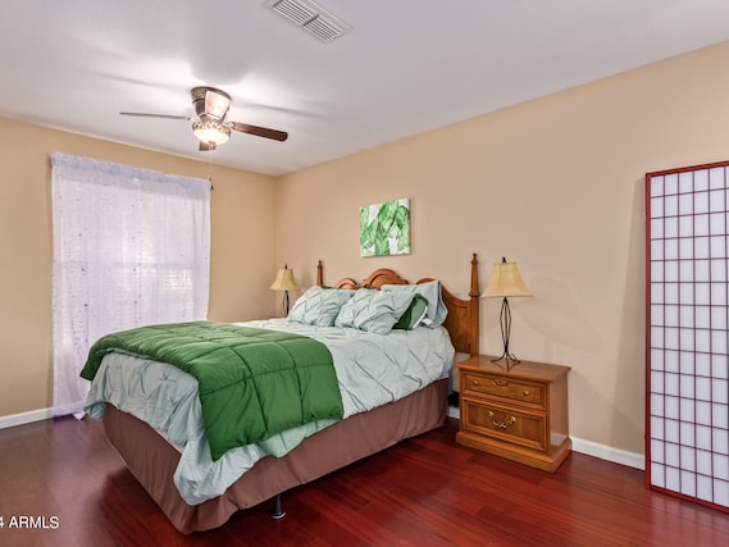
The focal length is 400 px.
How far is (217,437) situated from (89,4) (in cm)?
214

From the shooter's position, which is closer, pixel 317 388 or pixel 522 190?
pixel 317 388

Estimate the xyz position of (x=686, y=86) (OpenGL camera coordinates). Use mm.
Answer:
(1921, 1116, -2309)

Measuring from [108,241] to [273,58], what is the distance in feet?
8.41

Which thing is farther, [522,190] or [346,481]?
[522,190]

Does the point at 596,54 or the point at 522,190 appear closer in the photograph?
the point at 596,54

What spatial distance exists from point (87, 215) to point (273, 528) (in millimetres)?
3283

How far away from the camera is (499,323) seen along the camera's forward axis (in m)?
3.12

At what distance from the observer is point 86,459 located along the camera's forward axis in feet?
9.06

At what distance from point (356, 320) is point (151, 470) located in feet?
5.44

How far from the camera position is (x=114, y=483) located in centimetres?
242

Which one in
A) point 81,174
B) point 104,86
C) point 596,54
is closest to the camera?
point 596,54

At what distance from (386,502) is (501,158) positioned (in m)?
2.54

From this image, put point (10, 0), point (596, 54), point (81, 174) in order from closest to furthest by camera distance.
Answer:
1. point (10, 0)
2. point (596, 54)
3. point (81, 174)

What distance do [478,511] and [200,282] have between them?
365 centimetres

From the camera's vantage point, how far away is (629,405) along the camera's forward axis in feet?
8.14

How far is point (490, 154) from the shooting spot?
3177mm

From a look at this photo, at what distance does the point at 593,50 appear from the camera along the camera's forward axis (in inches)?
90.2

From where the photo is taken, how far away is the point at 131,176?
402 cm

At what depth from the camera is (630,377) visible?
8.14ft

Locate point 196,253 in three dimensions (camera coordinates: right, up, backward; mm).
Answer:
(-1854, 227, -4496)

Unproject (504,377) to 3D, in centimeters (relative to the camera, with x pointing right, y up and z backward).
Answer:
(94, -70, -265)

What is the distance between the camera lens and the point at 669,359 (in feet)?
7.44
